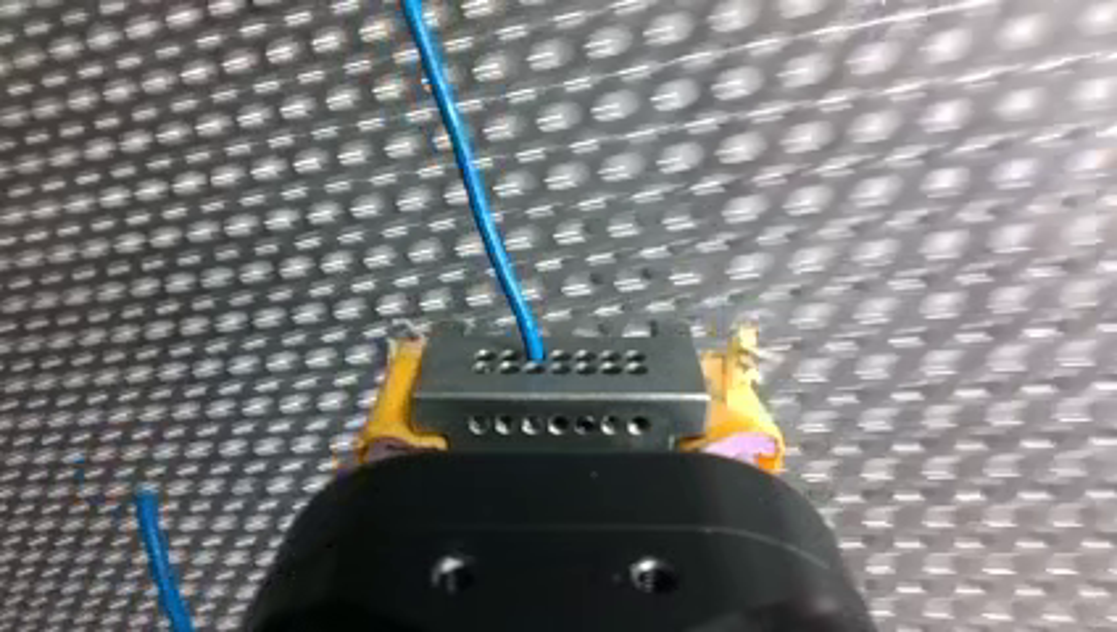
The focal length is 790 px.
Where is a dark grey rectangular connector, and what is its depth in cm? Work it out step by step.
Pixel: (615, 396)
Edges: (417, 387), (704, 387)
Apparent span = 704 - 417 = 287 px
True span: about 4.1 cm
Distance from the camera = focal length * true span / apparent span = 790 * 4.1 / 287 = 11.3 cm
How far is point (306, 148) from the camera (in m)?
0.30
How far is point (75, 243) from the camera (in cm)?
35.5
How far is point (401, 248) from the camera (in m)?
0.31
